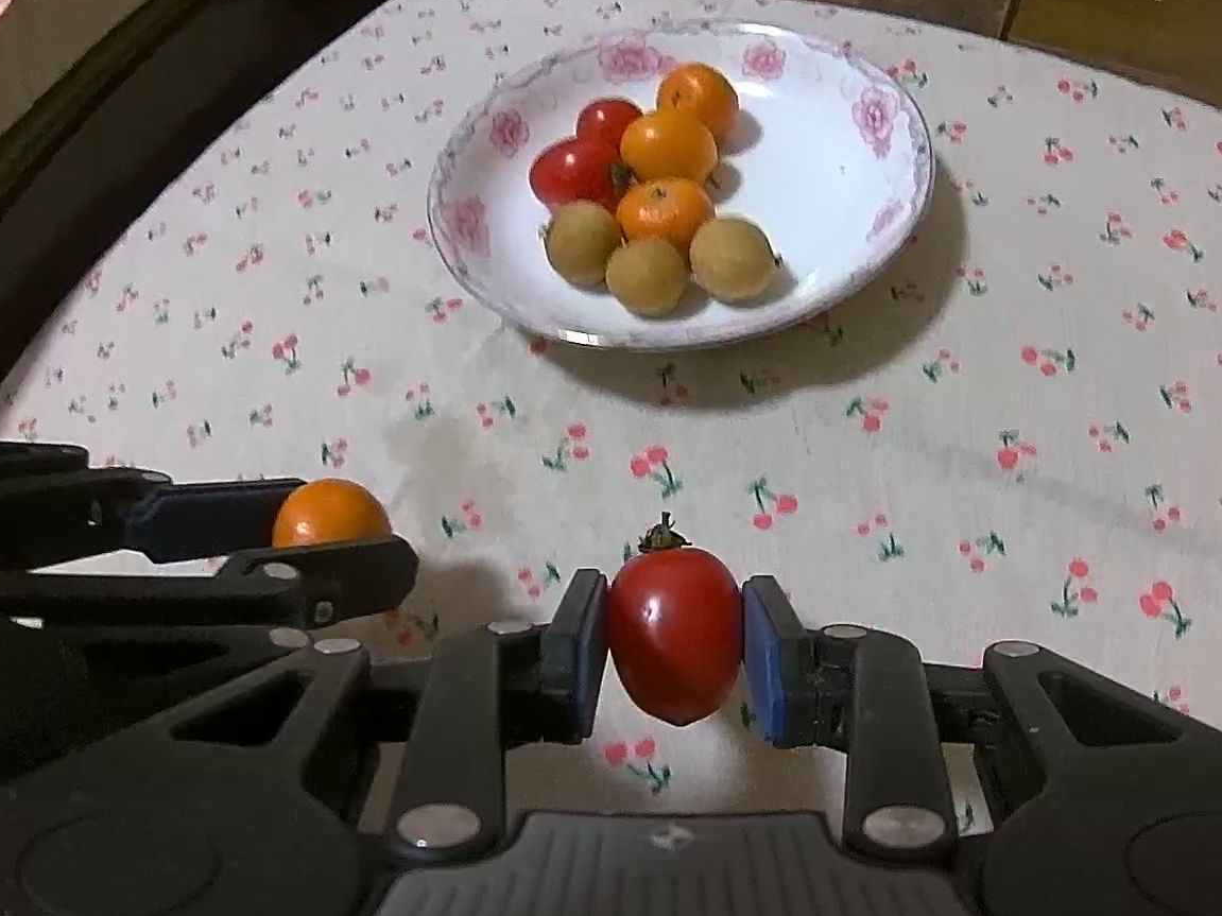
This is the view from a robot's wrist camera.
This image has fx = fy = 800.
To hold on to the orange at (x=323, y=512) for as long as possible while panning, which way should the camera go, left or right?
Left.
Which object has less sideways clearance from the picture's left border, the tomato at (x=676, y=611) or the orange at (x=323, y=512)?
The orange.
